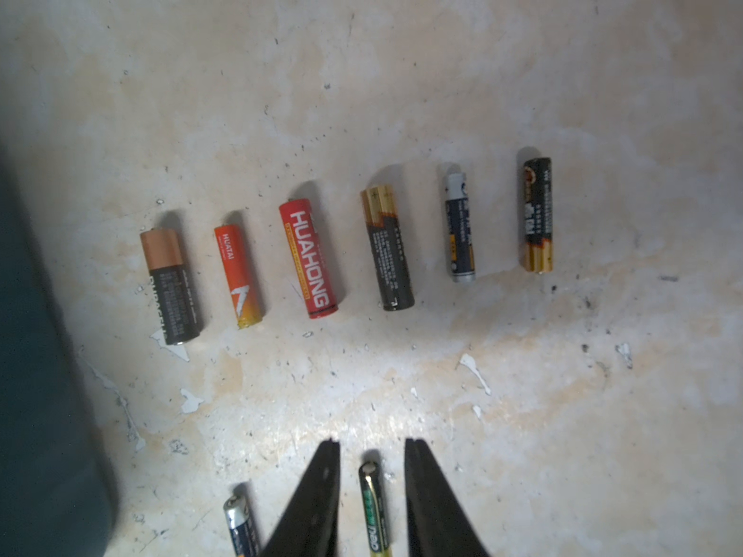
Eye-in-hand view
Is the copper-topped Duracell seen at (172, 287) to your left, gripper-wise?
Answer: Yes
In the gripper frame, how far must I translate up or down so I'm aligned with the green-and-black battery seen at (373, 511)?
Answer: 2.6 in down
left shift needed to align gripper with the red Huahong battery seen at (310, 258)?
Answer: Yes
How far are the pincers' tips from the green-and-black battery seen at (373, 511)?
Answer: 2.8 in
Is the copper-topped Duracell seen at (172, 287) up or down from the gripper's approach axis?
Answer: Up
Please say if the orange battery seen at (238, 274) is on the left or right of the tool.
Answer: Left
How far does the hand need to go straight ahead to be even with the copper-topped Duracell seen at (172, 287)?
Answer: 2.4 in
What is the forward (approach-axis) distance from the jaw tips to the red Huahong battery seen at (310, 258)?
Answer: 2.4 in
